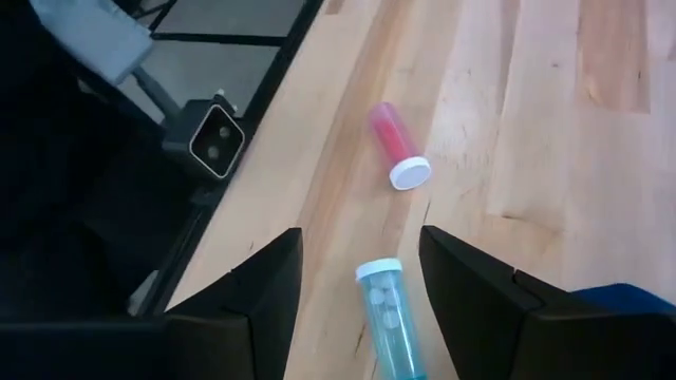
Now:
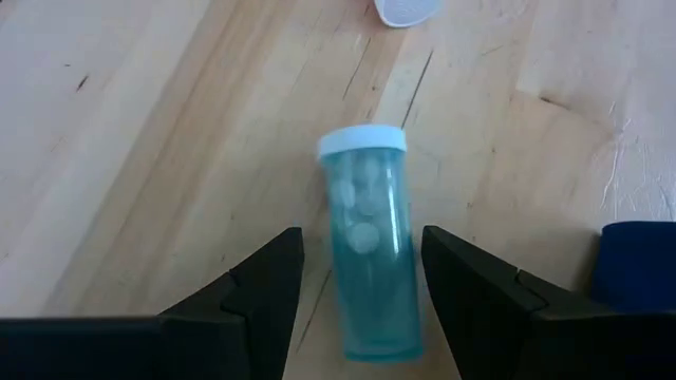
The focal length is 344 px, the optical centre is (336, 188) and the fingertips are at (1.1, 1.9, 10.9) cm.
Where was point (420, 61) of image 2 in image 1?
[424, 207]
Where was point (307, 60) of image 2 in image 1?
[359, 218]
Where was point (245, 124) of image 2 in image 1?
[329, 259]
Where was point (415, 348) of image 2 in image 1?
[423, 376]
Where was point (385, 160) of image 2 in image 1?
[389, 277]
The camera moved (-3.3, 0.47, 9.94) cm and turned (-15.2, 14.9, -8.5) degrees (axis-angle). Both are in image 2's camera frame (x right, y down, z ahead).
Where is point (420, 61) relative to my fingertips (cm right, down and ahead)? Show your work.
Match in image 1: (424, 207)
Lens distortion: small
Without the rotation = (424, 207) rotated by (15.2, -14.9, 8.5) degrees = (336, 121)
Disparity in x = 336 - 420 = -84 px
Pixels from centre = 336 - 336 = 0 px
Depth = (focal length × move right - pixels from centre × move ahead) / disparity = (344 × (-3.3) - 0 × 9.94) / (-84) = (-1135.2 - 0) / (-84) = -1135.2 / (-84) = 13.5 cm
Right of the camera = (x - centre x) × depth / focal length = (420 - 336) × 13.5 / 344 = 3.3 cm
Down from the camera = (y - centre y) × depth / focal length = (61 - 188) × 13.5 / 344 = -5.0 cm
Offset = (right, down, depth) - fingertips = (3.3, -5.0, 13.5) - (1.1, 1.9, 10.9) = (2.2, -6.9, 2.6) cm
If I closed now, would that point be between the fingertips? no
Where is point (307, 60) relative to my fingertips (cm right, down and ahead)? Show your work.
Match in image 1: (359, 218)
Lens distortion: small
Without the rotation = (359, 218) rotated by (15.2, -14.9, 8.5) degrees = (270, 122)
Disparity in y = 122 - 60 = 62 px
Pixels from centre = 122 - 188 = -66 px
Depth = (focal length × move down - pixels from centre × move ahead) / disparity = (344 × 0.47 - (-66) × 9.94) / 62 = (161.68 - (-656.04)) / 62 = 817.72 / 62 = 13.2 cm
Right of the camera = (x - centre x) × depth / focal length = (307 - 336) × 13.2 / 344 = -1.1 cm
Down from the camera = (y - centre y) × depth / focal length = (60 - 188) × 13.2 / 344 = -4.9 cm
Offset = (right, down, depth) - fingertips = (-1.1, -4.9, 13.2) - (1.1, 1.9, 10.9) = (-2.2, -6.8, 2.3) cm
If I closed now, would that point be between the fingertips? no
